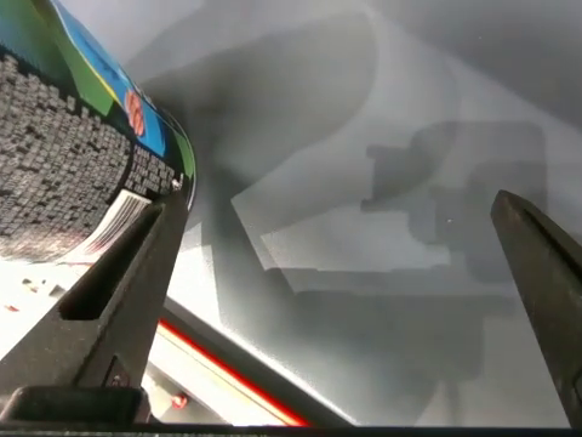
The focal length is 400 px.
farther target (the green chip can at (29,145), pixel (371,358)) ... pixel (371,358)
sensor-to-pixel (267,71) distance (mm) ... 159
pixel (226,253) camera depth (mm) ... 147
